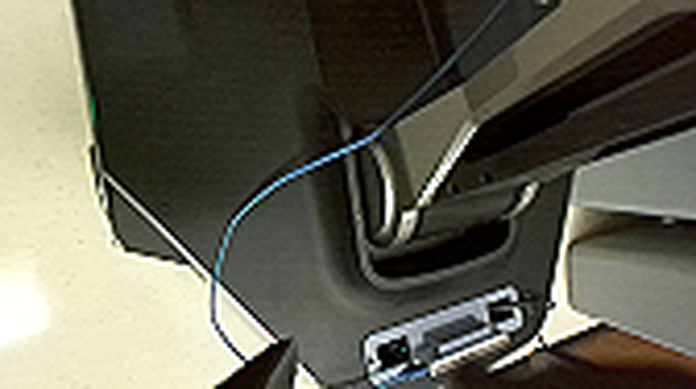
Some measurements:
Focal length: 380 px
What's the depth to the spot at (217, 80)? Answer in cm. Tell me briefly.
Along the camera's viewing axis, the spot at (217, 80) is 38.0 cm out.
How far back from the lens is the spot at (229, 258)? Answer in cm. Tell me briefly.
From the viewpoint of this photo, the spot at (229, 258) is 36.4 cm away.
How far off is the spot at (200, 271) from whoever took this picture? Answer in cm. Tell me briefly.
Seen from the camera, the spot at (200, 271) lies at a depth of 35.4 cm.
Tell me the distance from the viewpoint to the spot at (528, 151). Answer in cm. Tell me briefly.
The spot at (528, 151) sits 22.5 cm from the camera.
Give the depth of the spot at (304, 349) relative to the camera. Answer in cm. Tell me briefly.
The spot at (304, 349) has a depth from the camera of 38.1 cm.
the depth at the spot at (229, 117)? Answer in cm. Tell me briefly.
Relative to the camera, the spot at (229, 117) sits at a depth of 37.7 cm.
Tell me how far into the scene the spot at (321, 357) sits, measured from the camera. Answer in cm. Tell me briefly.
The distance between the lens and the spot at (321, 357) is 38.6 cm.
